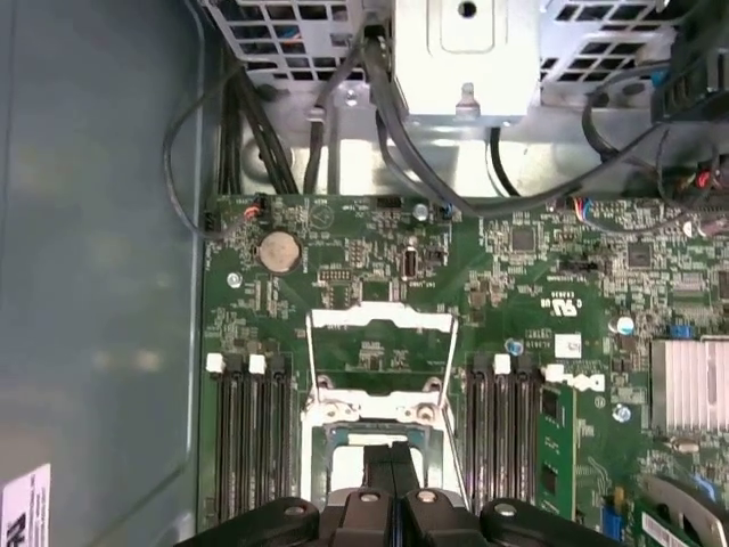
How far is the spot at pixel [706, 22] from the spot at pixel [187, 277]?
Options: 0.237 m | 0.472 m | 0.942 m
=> 0.237 m
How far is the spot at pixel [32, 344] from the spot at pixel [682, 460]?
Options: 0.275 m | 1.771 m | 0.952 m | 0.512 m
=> 0.275 m
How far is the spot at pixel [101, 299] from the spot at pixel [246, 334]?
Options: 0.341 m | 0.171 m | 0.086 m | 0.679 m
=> 0.086 m
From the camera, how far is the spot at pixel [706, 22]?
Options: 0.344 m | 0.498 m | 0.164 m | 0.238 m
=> 0.164 m
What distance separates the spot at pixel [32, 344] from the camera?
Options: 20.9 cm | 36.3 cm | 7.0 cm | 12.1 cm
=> 12.1 cm
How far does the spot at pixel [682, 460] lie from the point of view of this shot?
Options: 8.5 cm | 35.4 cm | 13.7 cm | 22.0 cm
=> 22.0 cm
